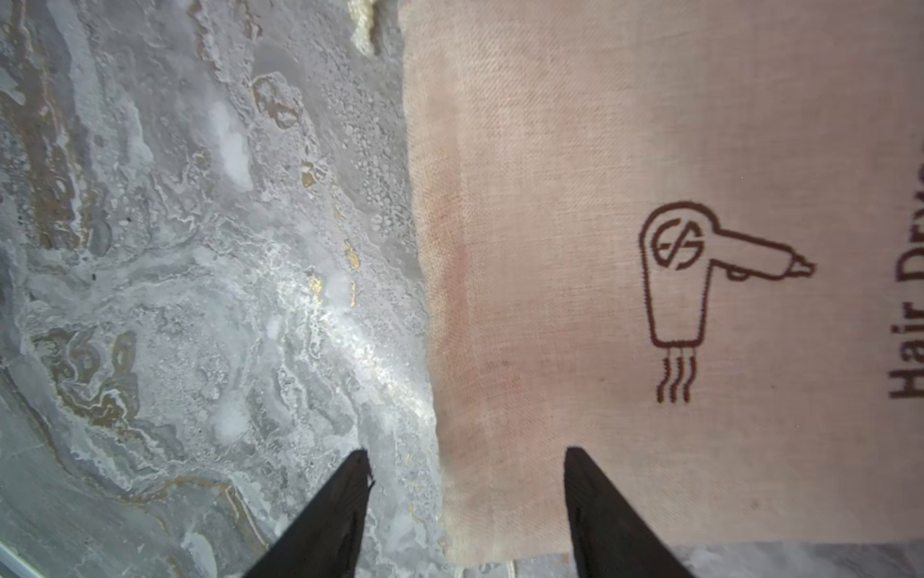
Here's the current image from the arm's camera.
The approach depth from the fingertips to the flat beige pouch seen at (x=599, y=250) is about 2.2in.
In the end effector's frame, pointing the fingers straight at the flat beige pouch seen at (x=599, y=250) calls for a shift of 2.1in to the right and 1.7in up.
